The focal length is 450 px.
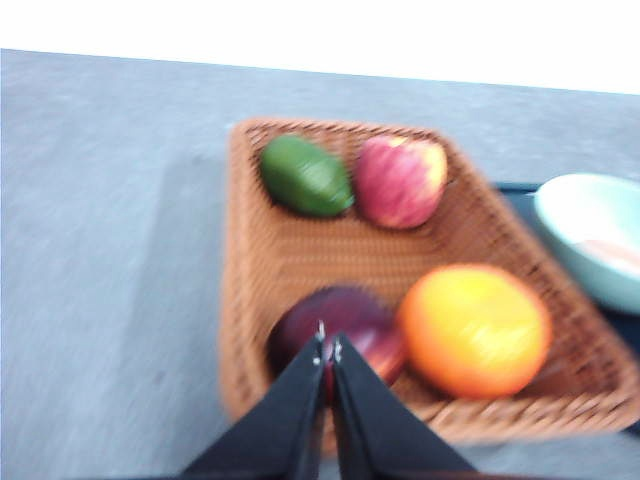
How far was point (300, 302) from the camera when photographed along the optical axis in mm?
228

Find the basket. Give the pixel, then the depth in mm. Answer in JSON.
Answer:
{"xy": [260, 269], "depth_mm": 272}

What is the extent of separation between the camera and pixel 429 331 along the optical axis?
0.230m

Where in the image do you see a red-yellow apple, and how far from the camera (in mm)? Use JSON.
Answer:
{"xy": [401, 180], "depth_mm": 335}

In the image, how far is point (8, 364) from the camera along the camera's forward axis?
25.2cm

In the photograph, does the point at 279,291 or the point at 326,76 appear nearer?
the point at 279,291

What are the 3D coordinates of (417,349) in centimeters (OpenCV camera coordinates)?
(4.3, 5.7, 23.3)

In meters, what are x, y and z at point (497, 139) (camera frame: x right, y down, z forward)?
(0.209, -0.127, 0.580)

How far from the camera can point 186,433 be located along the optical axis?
234mm

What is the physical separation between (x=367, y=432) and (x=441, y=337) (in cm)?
15.5

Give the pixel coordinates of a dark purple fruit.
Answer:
(345, 325)

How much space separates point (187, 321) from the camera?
0.954 ft

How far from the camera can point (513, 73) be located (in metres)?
0.750

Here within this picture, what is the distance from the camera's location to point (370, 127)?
407 millimetres

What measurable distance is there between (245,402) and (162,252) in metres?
0.189

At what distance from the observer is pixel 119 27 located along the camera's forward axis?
2.013 feet

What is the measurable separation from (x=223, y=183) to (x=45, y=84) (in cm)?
29.4

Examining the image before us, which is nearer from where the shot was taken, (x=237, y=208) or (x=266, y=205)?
(x=237, y=208)

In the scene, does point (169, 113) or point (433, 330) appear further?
point (169, 113)

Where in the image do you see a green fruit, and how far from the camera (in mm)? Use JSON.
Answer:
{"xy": [307, 176], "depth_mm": 345}

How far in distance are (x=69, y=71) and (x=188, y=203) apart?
1.092 feet
